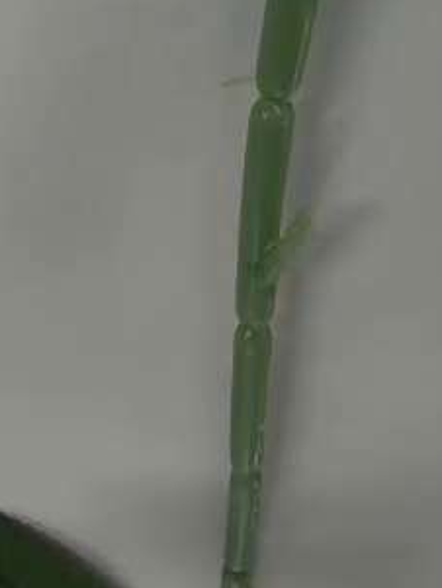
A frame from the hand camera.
From the lens, the point at [122, 210] is about 11.6 centimeters away.
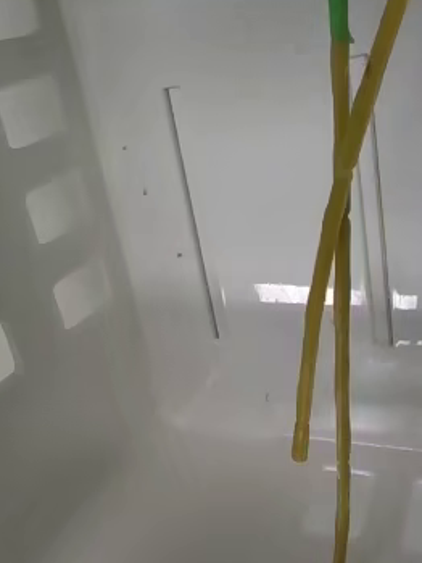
From the lens, the point at [366, 550] is about 15.6 centimeters away.
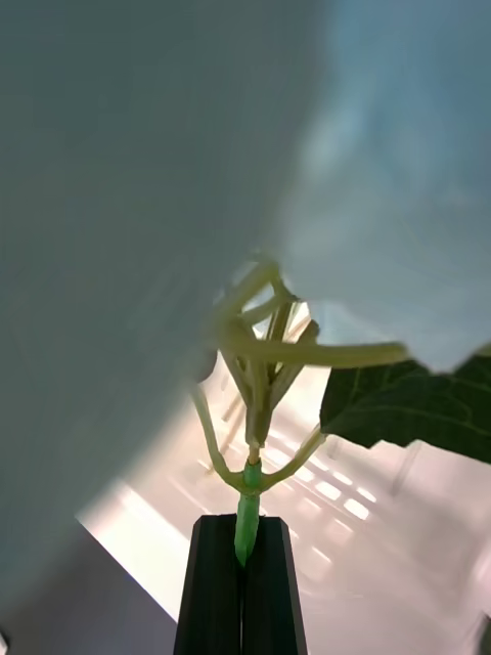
From the lens, the point at [63, 573] is about 50.2 centimeters away.
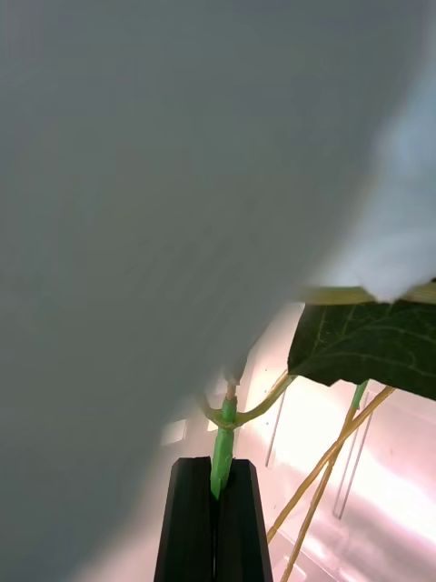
From the lens, the point at [323, 476] is about 20.3 centimeters away.
